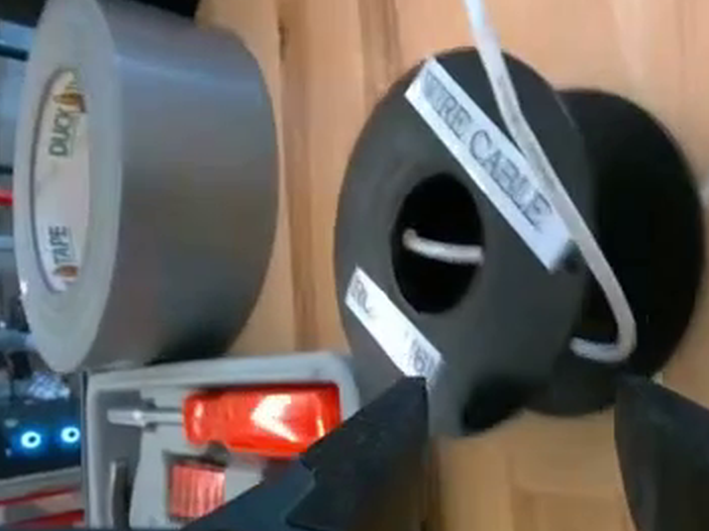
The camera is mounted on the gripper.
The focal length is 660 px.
The distance from the camera to the spool near (501, 239) is 0.103 metres.
The distance from the camera to the spot at pixel (120, 227) is 0.208 metres.
The distance from the camera to the spot at pixel (701, 382) is 0.109 metres.
The distance from the camera to the spot at pixel (114, 176) is 0.214 metres.
